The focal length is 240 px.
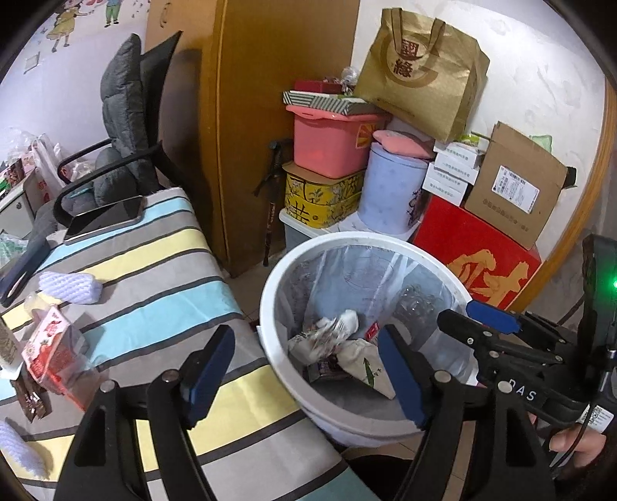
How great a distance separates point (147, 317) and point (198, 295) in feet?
0.185

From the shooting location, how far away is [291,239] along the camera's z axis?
0.853 m

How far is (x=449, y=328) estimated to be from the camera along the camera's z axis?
150 mm

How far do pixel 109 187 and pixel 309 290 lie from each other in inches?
18.63

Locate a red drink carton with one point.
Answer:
[48,347]

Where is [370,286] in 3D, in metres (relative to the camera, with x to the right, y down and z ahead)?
(0.092, 0.031, 0.326)

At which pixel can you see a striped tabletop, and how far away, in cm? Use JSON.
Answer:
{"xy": [162, 269], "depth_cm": 22.4}

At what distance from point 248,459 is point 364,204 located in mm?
714

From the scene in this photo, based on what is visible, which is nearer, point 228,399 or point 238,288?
point 228,399

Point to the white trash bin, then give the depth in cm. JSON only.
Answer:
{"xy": [269, 308], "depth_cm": 20.2}

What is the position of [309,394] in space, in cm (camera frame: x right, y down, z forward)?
(0.3, 9.2, 15.0)

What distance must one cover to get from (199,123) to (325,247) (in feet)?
1.679

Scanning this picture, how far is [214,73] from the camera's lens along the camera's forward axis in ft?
1.282

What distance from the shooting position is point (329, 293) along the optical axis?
1.075 ft

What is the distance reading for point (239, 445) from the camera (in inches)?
4.75

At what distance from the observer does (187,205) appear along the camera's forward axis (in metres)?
0.329

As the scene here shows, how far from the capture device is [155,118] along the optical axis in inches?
14.77

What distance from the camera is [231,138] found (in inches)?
21.17

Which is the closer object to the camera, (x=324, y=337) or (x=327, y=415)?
(x=327, y=415)

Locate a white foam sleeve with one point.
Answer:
(69, 286)
